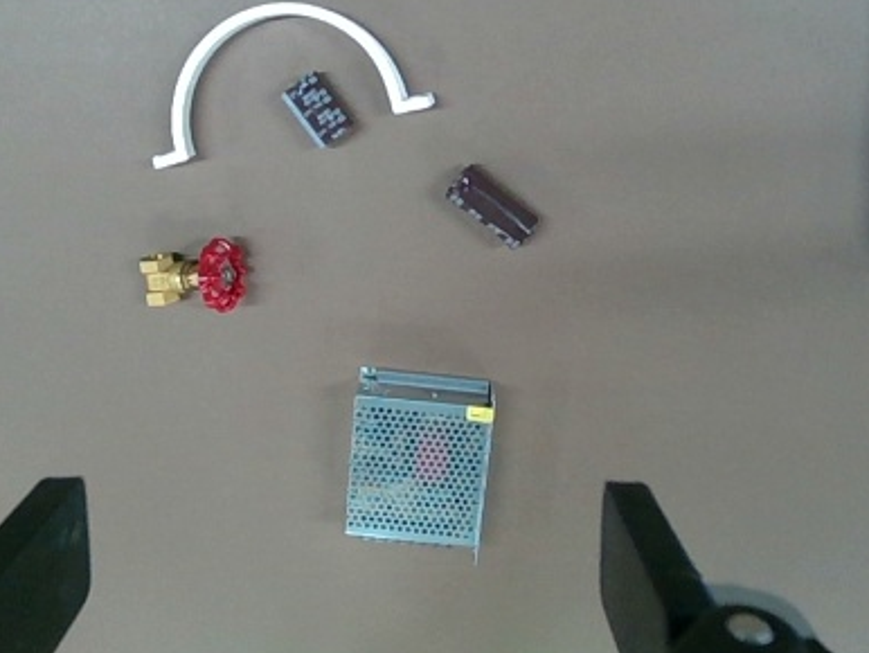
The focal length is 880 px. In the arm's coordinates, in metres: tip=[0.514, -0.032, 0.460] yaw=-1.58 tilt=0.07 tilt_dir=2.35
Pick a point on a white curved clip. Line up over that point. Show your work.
White curved clip: pixel (404, 102)
Going straight down, the gripper lands at: (418, 196)
Error right in the picture ≈ -0.008 m
Error up in the picture ≈ 0.069 m
Picture right, in the arm's axes = (cos(yaw), sin(yaw)) = (cos(-1.58), sin(-1.58)) = (-0.009, -1.000)
Picture up, in the arm's axes = (-sin(yaw), cos(yaw)) = (1.000, -0.009)
Move = error right × picture right + error up × picture up = -0.008 × (-0.009, -1.000) + 0.069 × (1.000, -0.009) = (0.069, 0.007) m
Target = tip + move = (0.514, -0.032) + (0.069, 0.007) = (0.583, -0.025) m
Length of the move = √(0.069² + 0.007²) = 0.069 m
Lined up before moving (within 0.02 m)? 0.069 ≥ 0.02, so no
